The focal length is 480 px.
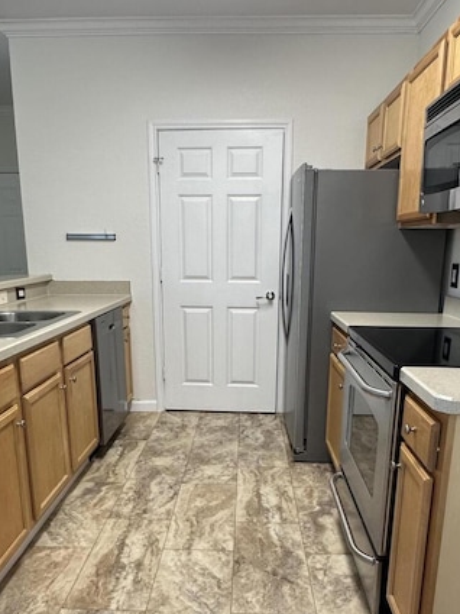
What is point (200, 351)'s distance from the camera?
12.0 ft

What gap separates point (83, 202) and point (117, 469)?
194 centimetres

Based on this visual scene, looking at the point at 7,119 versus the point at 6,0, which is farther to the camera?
the point at 7,119

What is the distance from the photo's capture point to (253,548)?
1.97 meters

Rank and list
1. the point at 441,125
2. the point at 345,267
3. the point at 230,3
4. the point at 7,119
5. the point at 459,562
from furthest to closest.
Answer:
the point at 7,119 > the point at 230,3 > the point at 345,267 > the point at 441,125 > the point at 459,562

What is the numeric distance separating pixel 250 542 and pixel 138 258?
223cm

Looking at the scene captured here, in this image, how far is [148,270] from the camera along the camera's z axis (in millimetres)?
3595

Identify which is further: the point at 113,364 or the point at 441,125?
the point at 113,364

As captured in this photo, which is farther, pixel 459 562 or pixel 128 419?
pixel 128 419

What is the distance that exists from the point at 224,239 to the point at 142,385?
1293 millimetres

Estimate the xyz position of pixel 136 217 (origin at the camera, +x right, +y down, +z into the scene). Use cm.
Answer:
(-67, -61, 356)

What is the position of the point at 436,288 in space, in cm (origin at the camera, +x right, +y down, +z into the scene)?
(114, -8, 268)

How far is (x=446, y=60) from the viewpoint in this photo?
2.05 metres

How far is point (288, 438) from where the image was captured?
309cm

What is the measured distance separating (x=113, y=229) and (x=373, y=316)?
1996 millimetres

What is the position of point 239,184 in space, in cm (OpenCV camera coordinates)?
(7, -83, 350)

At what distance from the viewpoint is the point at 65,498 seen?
7.78ft

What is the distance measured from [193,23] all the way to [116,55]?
55 centimetres

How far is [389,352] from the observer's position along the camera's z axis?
5.44ft

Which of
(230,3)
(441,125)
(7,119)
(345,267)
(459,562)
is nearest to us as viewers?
(459,562)

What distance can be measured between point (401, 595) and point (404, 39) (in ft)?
10.9

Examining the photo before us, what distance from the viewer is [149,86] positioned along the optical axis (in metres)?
3.47

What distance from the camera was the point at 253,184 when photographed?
349 centimetres
